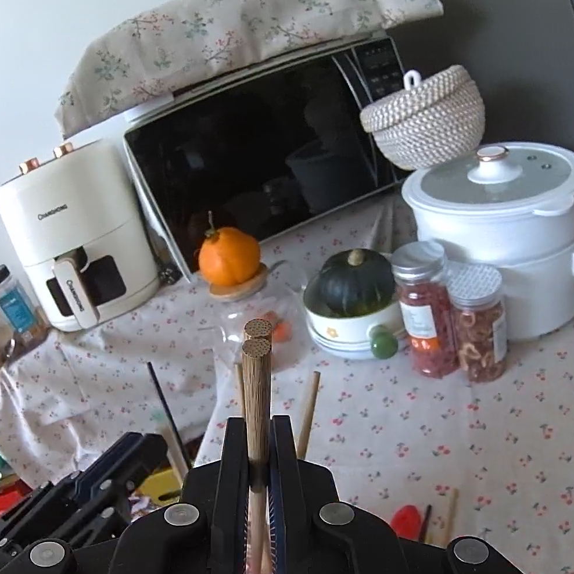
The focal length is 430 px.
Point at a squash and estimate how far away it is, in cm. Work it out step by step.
Position in the image: (354, 281)
Edges: (348, 250), (362, 315)
Apparent size = √((362 − 348)² + (315 − 250)²) = 66 px
Real size ≈ 8.6 cm
Depth = focal length × real size / apparent size = 430 × 8.6 / 66 = 56.0 cm
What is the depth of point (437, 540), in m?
0.31
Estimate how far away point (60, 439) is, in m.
0.74
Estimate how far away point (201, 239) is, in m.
0.65
